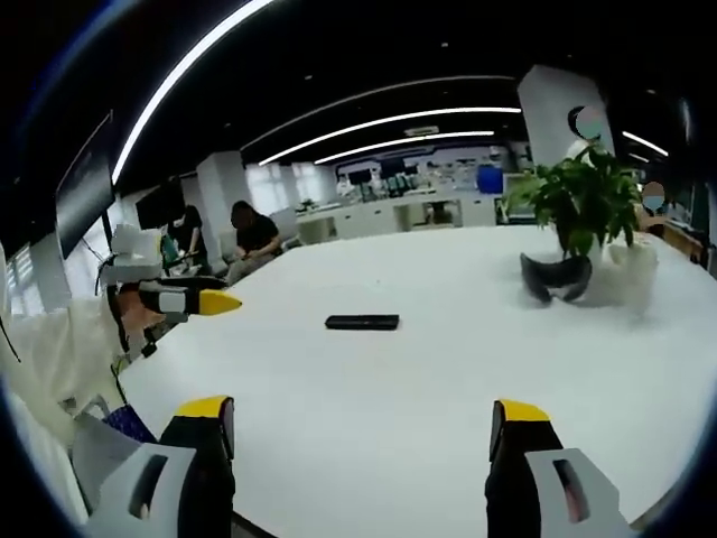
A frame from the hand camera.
Estimate the real-world distance between the point at (368, 170) and the point at (322, 406). Use m.
Roughly 4.92 m
Estimate the real-world distance between the point at (351, 224) and the point at (189, 270). Use m.
Roughly 1.86 m
Estimate the real-world distance between the point at (333, 194) and the point at (524, 159). Use m.
Roughly 3.92 m
What's the range from the camera to the point at (333, 194)? Use m.
Roughly 4.62 m
How far back from the lens is the point at (524, 159)? Use m.
Roughly 3.11 m
What depth would a depth sensor at the camera report for the point at (351, 224)? Use m.
Roughly 2.72 m
I need to know: is the point at (169, 247) over 0.6 m from the camera?
Yes
How far is the point at (322, 406) from me, looking through this camera? Use m.
Roughly 0.29 m
